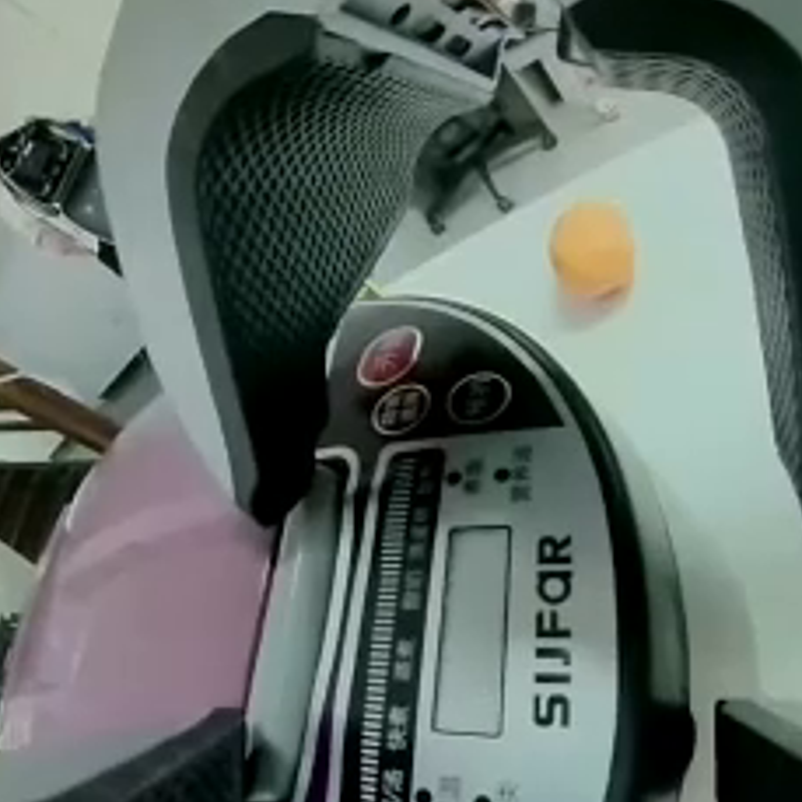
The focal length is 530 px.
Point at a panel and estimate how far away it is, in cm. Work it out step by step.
Location: (467, 663)
Edge pixels: (466, 732), (477, 526)
Size in the image = √((477 − 466)² + (732 − 526)²) = 206 px
Physical size ≈ 3.9 cm
Depth = focal length × physical size ÷ size in the image = 530 × 3.9 ÷ 206 = 10.0 cm
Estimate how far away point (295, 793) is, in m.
0.09
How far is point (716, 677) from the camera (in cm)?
24.4
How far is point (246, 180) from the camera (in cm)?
9.5
